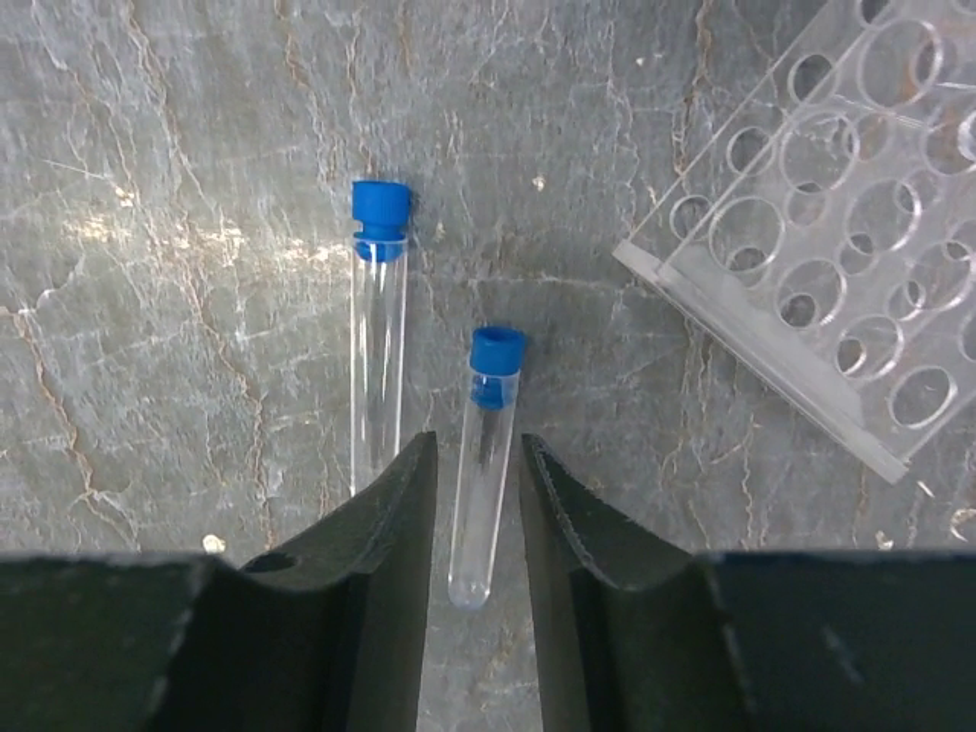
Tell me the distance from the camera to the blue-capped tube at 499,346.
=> about 14.2 centimetres
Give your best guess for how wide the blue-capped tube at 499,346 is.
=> about 1.3 centimetres
